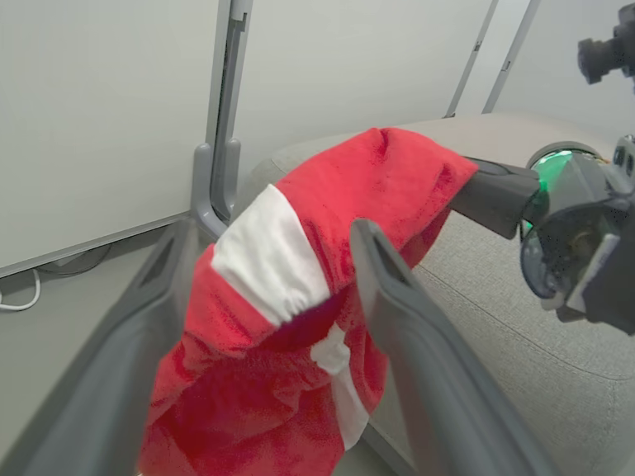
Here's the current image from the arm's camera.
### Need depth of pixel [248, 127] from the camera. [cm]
88.1 cm

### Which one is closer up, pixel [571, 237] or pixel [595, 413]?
pixel [571, 237]

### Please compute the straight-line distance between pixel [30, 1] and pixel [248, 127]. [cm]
47.4 cm

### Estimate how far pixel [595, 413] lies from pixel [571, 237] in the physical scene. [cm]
30.9 cm

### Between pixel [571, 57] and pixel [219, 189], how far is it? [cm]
115.7 cm

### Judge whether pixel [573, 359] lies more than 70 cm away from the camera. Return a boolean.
false

